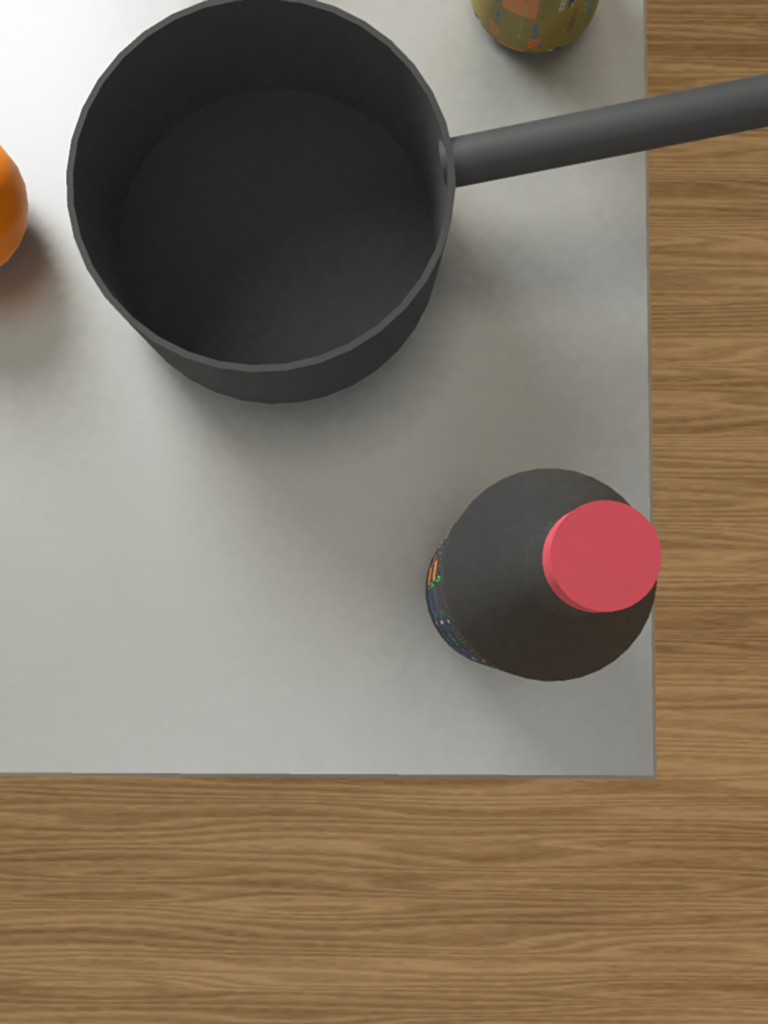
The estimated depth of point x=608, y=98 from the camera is 67.8 cm.
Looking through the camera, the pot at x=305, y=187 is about 66.9 cm away.
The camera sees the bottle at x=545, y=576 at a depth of 37.7 cm.
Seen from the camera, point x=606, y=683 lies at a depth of 65.2 cm.
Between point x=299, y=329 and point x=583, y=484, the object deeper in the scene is point x=299, y=329.
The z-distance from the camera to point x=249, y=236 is 66.7 cm.
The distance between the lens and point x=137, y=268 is 66.5 cm.
